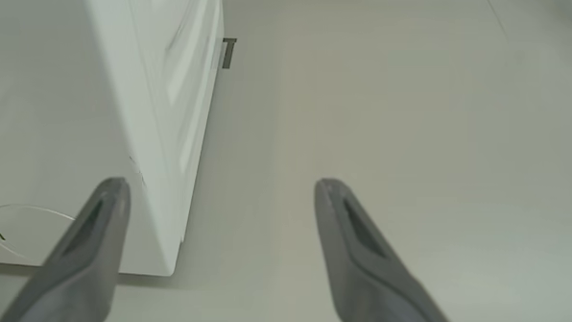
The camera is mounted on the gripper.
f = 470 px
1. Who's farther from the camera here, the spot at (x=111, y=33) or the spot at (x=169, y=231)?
Probably the spot at (x=169, y=231).
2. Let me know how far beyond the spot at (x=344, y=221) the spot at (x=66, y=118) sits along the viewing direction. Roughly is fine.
About 20 cm further away.
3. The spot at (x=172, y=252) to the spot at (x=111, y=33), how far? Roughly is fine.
About 25 cm, straight-line.
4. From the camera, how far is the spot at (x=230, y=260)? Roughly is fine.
Roughly 52 cm from the viewpoint.
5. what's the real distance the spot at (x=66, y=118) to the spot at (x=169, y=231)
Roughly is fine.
Roughly 17 cm in a straight line.
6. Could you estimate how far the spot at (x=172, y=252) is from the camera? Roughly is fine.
Roughly 45 cm.
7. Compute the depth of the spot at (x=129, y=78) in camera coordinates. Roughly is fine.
Close to 31 cm.
